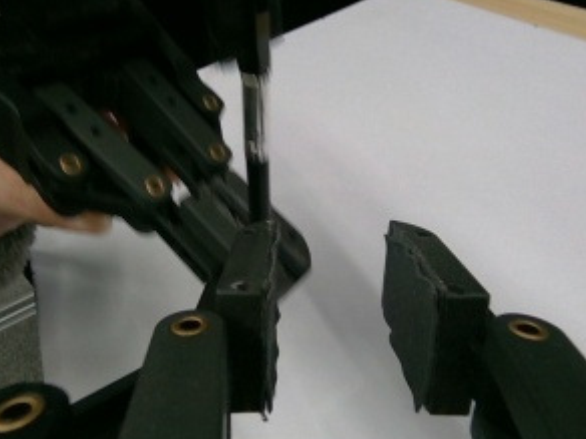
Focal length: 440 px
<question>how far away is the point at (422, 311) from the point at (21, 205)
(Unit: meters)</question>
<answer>0.136</answer>
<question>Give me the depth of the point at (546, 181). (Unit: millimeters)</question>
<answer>280</answer>
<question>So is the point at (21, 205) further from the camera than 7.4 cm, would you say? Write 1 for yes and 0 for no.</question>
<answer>1</answer>
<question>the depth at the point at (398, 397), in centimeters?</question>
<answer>20.8</answer>
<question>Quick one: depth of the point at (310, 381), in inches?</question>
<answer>8.7</answer>
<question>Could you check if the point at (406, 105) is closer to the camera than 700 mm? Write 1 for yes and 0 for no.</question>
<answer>1</answer>
